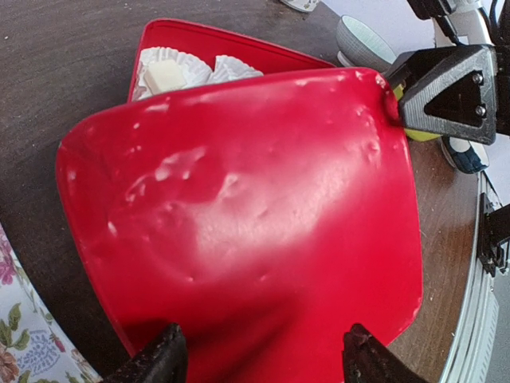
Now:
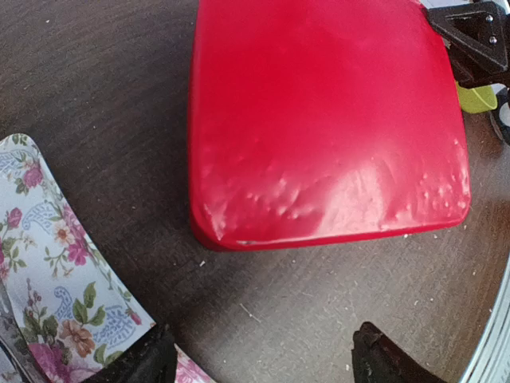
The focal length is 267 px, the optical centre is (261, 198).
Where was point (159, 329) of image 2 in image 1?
on the gripper
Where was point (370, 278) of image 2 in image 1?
hidden
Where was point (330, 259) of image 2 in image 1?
hidden
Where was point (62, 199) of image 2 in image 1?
out of view
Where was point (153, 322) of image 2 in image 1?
[74, 349]
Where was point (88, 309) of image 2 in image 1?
[12, 332]
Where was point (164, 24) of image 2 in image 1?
[113, 49]
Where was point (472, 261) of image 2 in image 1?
[427, 287]
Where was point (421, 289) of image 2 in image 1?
hidden
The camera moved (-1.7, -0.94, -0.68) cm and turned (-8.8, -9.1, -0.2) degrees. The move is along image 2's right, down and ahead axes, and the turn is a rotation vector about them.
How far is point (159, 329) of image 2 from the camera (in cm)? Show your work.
In image 1: it moves with the camera, so can't triangulate
Depth by eye ≈ 8.3 cm
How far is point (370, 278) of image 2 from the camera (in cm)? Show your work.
In image 1: hidden, so can't triangulate
Depth by eye ≈ 19.0 cm
